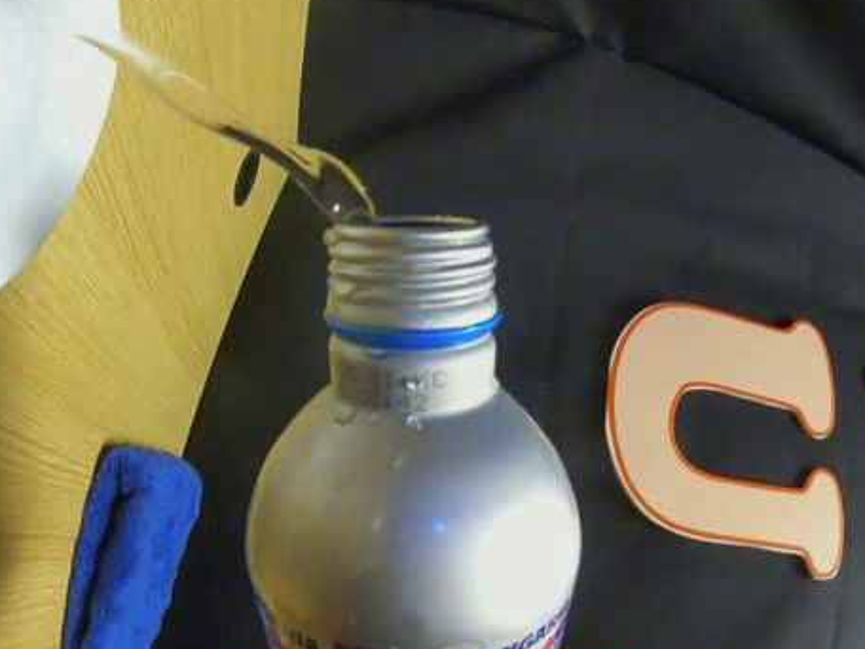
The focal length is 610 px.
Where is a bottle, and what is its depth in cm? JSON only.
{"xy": [414, 511], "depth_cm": 8.9}
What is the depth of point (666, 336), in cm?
65.0
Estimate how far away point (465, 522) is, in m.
0.090
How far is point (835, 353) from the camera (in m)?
0.687
